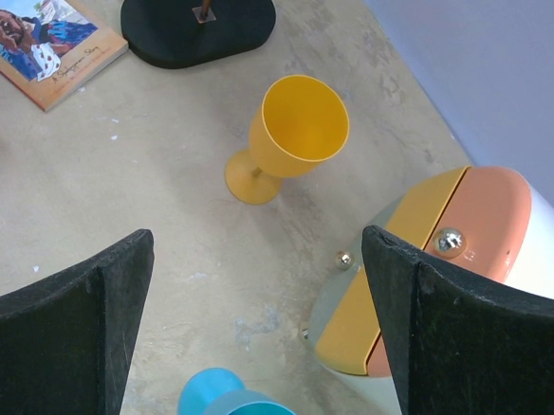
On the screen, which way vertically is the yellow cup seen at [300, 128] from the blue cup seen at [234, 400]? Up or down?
up

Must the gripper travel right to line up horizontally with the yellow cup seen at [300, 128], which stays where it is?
yes

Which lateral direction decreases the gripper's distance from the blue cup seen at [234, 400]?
left

